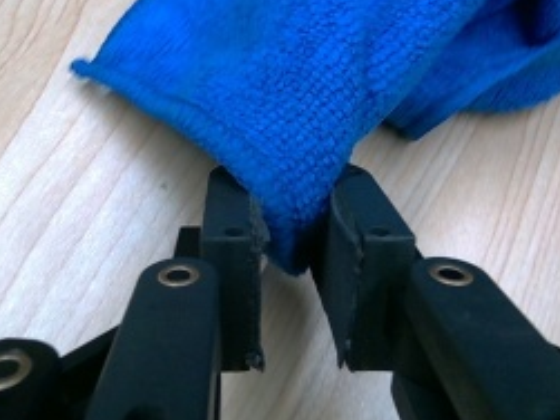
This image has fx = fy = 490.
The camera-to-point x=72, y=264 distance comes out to 11.6 cm.
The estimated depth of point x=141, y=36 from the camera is 13.1 cm.
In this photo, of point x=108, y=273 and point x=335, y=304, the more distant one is point x=108, y=273.
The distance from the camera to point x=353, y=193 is 9.4 cm.
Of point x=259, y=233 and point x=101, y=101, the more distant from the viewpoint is point x=101, y=101.
